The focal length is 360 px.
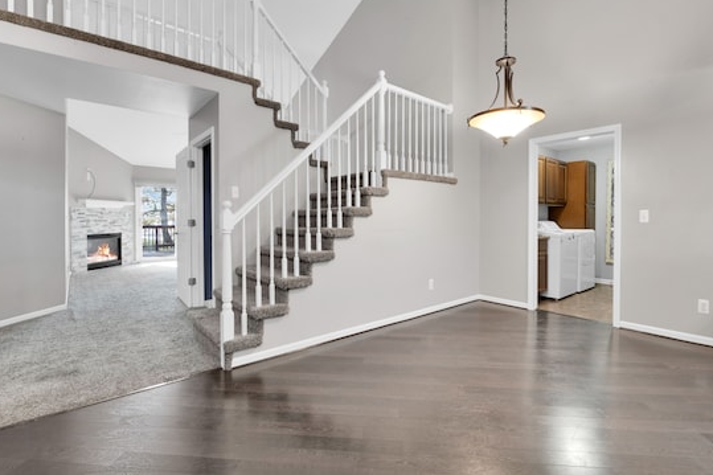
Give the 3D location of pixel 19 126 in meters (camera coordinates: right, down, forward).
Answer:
(-3.56, -1.18, 3.87)

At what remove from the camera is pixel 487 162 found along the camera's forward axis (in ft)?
14.8

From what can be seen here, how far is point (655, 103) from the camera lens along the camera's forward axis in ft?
10.7

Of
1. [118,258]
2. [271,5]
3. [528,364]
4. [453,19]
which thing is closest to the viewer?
[528,364]

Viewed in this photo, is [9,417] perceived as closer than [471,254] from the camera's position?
Yes

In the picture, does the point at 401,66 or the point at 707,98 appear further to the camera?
the point at 401,66

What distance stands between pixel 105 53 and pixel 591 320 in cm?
504

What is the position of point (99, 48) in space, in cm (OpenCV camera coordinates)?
(-191, -142, 270)

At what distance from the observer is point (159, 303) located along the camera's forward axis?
15.5 feet

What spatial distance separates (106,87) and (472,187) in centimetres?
394

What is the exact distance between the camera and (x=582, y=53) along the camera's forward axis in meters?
3.67

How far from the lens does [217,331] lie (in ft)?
9.76

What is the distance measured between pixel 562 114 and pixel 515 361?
2.72 metres

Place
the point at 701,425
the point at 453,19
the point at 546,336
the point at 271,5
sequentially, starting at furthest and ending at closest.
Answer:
the point at 271,5 > the point at 453,19 > the point at 546,336 > the point at 701,425

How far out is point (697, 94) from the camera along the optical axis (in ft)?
9.98

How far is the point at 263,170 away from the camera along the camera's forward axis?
368 cm

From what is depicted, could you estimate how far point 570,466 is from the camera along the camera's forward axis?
162 centimetres

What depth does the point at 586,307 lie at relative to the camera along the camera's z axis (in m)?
4.42

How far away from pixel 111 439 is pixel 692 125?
15.5 ft

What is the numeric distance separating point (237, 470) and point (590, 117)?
4207 millimetres

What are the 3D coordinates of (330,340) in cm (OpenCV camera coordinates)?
(-22, 89, 321)

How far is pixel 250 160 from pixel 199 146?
100cm

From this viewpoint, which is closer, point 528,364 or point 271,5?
point 528,364
